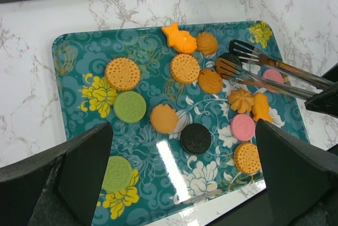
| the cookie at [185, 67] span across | 1.9 inches |
